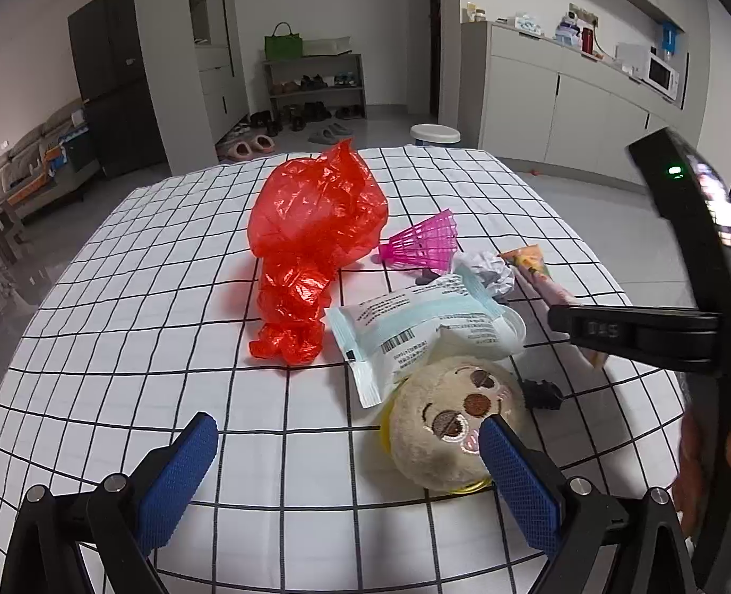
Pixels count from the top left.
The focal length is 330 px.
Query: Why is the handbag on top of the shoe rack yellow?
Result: It's actually green.
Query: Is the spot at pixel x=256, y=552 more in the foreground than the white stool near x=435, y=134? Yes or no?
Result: Yes
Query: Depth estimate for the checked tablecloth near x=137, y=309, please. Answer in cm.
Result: Roughly 25.4 cm
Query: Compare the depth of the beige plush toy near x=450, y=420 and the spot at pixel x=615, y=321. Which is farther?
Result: The beige plush toy near x=450, y=420
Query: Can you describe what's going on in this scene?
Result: A gripper with blue pads reaches over a table covered with a white cloth with black grid lines, where a red plastic bag, a pink shuttlecock, a pale packet, a plush toy and some crumpled scraps are gathered. Another black device with a green light is on the right, with part of a hand visible. Behind the table are a shoe rack, light cabinets with a microwave on the counter, and a sofa off to the left.
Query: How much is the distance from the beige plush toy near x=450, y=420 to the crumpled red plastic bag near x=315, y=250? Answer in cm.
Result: Roughly 13.4 cm
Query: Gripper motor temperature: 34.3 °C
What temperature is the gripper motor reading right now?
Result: 34.3 °C
